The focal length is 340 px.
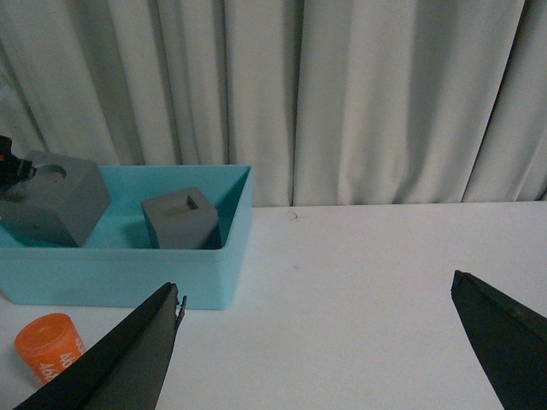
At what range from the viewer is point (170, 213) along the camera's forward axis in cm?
49.4

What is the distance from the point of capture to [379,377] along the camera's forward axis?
359 millimetres

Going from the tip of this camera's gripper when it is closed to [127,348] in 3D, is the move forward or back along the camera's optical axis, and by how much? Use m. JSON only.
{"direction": "back", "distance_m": 0.028}

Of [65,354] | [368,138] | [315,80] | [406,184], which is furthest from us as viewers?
[406,184]

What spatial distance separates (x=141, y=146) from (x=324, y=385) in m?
0.46

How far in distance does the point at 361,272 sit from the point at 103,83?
503 millimetres

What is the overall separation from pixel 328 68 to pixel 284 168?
18.9 cm

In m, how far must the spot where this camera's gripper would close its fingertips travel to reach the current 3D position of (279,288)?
0.39

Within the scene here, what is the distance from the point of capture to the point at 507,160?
595 millimetres

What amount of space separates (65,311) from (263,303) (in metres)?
0.26

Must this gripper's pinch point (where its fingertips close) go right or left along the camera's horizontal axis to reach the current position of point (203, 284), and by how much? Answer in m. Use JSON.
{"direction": "left", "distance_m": 0.092}

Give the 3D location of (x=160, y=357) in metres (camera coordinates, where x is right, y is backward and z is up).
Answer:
(-0.029, -0.087, -0.038)

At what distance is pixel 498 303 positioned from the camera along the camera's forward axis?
0.08 m

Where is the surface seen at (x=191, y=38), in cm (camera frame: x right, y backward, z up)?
(-11.6, -47.9, 24.3)

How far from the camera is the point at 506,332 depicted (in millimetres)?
79

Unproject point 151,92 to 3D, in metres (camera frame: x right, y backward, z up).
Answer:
(-0.191, -0.530, 0.182)

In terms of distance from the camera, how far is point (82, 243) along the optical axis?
0.46 metres

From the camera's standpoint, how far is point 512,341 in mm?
78

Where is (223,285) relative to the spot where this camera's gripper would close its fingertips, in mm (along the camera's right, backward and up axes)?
(-69, -314, -71)

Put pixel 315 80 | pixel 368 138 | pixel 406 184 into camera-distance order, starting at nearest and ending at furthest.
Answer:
pixel 315 80, pixel 368 138, pixel 406 184

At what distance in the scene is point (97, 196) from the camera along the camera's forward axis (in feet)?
1.62

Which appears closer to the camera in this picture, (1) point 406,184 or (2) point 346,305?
(2) point 346,305

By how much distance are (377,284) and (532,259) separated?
0.26 meters

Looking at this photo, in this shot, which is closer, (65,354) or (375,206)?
(65,354)

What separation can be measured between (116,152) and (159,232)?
23.5cm

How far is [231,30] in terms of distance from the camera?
1.568 ft

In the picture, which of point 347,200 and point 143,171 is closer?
point 143,171
